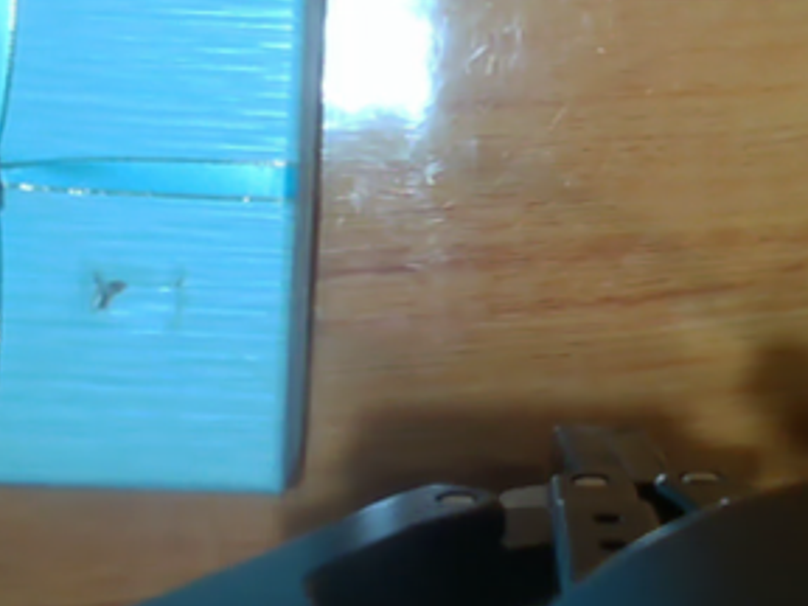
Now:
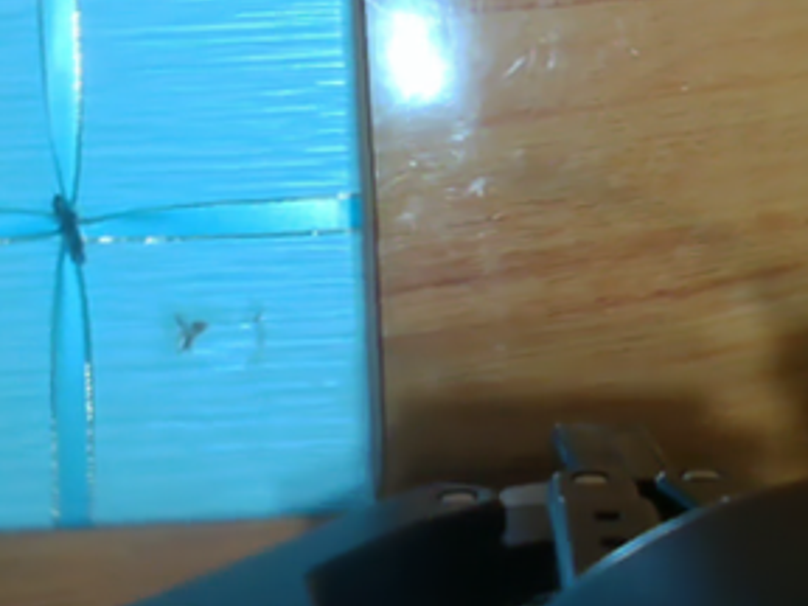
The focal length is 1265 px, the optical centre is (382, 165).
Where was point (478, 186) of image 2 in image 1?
[428, 173]
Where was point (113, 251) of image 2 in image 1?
[33, 199]
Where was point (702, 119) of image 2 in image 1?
[663, 124]
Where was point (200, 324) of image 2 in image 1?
[118, 283]
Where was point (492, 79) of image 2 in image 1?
[451, 65]
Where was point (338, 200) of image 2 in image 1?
[273, 167]
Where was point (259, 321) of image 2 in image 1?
[179, 285]
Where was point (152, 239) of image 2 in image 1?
[76, 191]
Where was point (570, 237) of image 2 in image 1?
[518, 233]
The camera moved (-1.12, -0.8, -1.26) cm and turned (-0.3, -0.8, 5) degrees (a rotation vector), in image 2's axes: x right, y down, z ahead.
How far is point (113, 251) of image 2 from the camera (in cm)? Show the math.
Same point in image 1: (33, 199)
Lens distortion: small
Corrected for the turn = (33, 199) rotated by (0.3, 0.8, -5) degrees = (56, 222)
Disparity in x = 56 - 113 = -57 px
Pixels from centre = 56 - 382 = -326 px
Depth = (focal length * move right - pixels from centre * move ahead) / disparity = (1265 * (-1.12) - (-326) * (-1.26)) / (-57) = (-1416.8 - 410.76) / (-57) = -1827.56 / (-57) = 32.1 cm
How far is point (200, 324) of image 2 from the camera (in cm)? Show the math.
Same point in image 1: (118, 283)
Lens distortion: small
Corrected for the turn = (118, 283) rotated by (0.3, 0.8, -5) degrees = (147, 298)
Disparity in x = 147 - 200 = -53 px
Pixels from centre = 147 - 382 = -235 px
Depth = (focal length * move right - pixels from centre * move ahead) / disparity = (1265 * (-1.12) - (-235) * (-1.26)) / (-53) = (-1416.8 - 296.1) / (-53) = -1712.9 / (-53) = 32.3 cm
